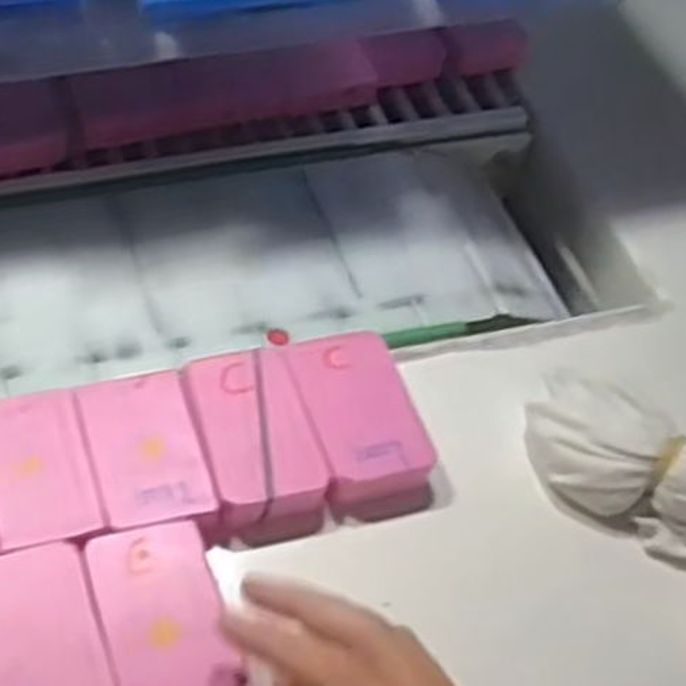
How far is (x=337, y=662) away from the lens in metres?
0.345

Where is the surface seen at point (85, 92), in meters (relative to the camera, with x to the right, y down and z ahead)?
(-0.130, -0.127, 0.527)

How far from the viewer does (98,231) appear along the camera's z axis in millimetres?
500

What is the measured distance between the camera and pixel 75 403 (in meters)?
0.428

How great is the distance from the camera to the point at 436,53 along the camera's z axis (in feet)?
2.009

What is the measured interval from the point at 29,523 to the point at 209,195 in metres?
0.197

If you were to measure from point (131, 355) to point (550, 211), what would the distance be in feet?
0.839

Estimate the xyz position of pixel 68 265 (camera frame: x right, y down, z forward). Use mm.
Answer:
(-128, -36, 486)

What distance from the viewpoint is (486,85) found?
2.052ft

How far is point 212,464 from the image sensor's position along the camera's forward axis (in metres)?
0.419

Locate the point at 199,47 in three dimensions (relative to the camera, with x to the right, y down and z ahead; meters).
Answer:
(-0.061, -0.125, 0.449)

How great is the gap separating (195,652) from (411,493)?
117 mm

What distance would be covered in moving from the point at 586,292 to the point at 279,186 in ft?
0.539

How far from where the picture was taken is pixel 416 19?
1.600 ft

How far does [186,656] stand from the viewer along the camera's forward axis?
1.215 ft

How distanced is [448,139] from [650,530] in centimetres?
24.7

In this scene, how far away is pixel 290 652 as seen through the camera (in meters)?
0.346

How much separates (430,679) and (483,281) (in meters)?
0.221
